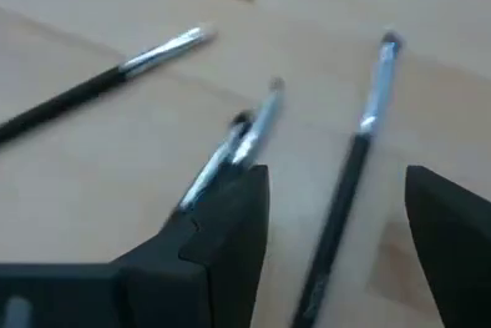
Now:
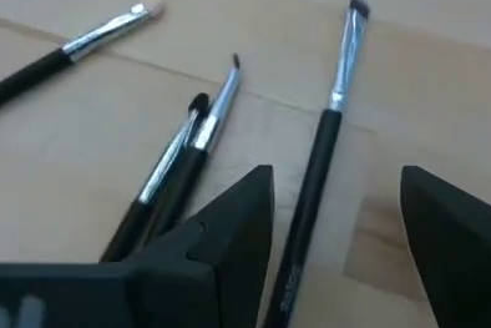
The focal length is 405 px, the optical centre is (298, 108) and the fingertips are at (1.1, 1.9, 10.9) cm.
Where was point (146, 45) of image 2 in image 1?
[197, 65]
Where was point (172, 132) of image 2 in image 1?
[213, 149]
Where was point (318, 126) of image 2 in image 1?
[349, 148]
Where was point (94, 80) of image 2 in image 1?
[147, 96]
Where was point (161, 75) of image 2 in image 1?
[208, 95]
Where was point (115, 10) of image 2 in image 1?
[171, 33]
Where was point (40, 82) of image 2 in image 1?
[97, 96]
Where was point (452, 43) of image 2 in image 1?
[480, 77]
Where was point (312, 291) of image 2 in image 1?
[337, 304]
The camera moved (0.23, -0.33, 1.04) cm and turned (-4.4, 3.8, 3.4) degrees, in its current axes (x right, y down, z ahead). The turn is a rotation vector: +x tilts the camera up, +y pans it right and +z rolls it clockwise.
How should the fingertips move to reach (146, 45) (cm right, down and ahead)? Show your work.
Match in image 1: (197, 65)
Lens distortion: small
Corrected for the turn = (197, 65) rotated by (4.4, -3.8, -3.4) degrees = (163, 39)
Shift in x = 163 - 146 = 17 px
Pixels from centre = 163 - 298 = -135 px
Depth = (focal length × move right - pixels from centre × move ahead) / shift = (405 × 0.23 - (-135) × 1.04) / 17 = (93.15 - (-140.4)) / 17 = 233.55 / 17 = 13.7 cm
Right of the camera = (x - centre x) × depth / focal length = (146 - 298) × 13.7 / 405 = -5.1 cm
Down from the camera = (y - centre y) × depth / focal length = (45 - 108) × 13.7 / 405 = -2.1 cm
From the fingertips = (right, down, depth) - fingertips = (-5.1, -2.1, 13.7) - (1.1, 1.9, 10.9) = (-6.2, -4.0, 2.8) cm
Between the fingers? no
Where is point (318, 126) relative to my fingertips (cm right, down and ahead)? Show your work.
Match in image 1: (349, 148)
Lens distortion: small
Corrected for the turn = (349, 148) rotated by (4.4, -3.8, -3.4) degrees = (323, 114)
Shift in y = 114 - 126 = -12 px
Pixels from centre = 114 - 108 = 6 px
Depth = (focal length × move down - pixels from centre × move ahead) / shift = (405 × (-0.33) - 6 × 1.04) / (-12) = (-133.65 - 6.24) / (-12) = -139.89 / (-12) = 11.7 cm
Right of the camera = (x - centre x) × depth / focal length = (318 - 298) × 11.7 / 405 = 0.6 cm
Down from the camera = (y - centre y) × depth / focal length = (126 - 108) × 11.7 / 405 = 0.5 cm
From the fingertips = (right, down, depth) - fingertips = (0.6, 0.5, 11.7) - (1.1, 1.9, 10.9) = (-0.5, -1.4, 0.8) cm
Between the fingers? maybe
